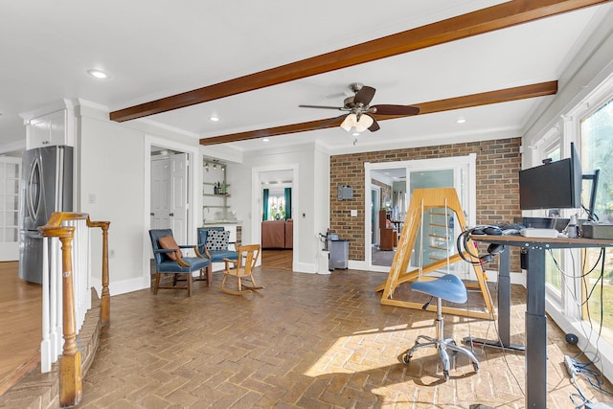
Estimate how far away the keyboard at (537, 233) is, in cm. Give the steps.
Endpoints: (520, 232), (558, 233)
Real span ≈ 20.0 cm
Span in pixels = √((558 − 520)² + (233 − 232)²) = 38 px
Focal length ≈ 290 px
Distance = focal length × real span ÷ span in pixels = 290 × 20.0 ÷ 38 = 152.6 cm
